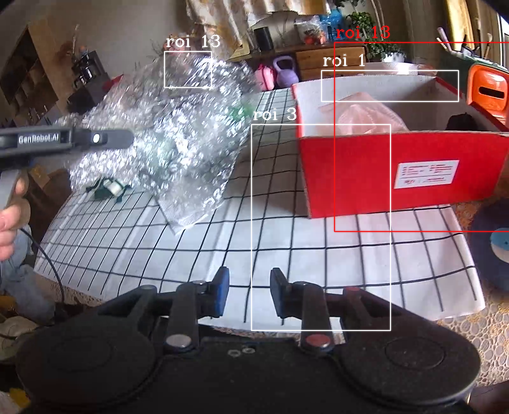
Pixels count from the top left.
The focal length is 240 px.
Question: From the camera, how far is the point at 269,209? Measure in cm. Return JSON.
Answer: {"result_cm": 29.4}

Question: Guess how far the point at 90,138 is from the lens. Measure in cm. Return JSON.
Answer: {"result_cm": 13.2}

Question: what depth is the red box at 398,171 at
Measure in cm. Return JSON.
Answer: {"result_cm": 19.2}

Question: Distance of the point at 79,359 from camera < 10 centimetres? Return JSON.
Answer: {"result": true}

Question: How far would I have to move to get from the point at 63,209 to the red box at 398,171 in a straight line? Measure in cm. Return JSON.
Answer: {"result_cm": 78.5}

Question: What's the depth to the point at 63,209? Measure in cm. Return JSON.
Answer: {"result_cm": 54.5}

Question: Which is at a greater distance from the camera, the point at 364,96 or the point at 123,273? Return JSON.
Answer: {"result": "point at 123,273"}

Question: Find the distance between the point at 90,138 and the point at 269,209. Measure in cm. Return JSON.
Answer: {"result_cm": 21.6}

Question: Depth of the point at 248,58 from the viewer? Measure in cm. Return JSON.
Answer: {"result_cm": 146.4}

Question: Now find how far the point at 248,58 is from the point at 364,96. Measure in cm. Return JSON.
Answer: {"result_cm": 159.7}

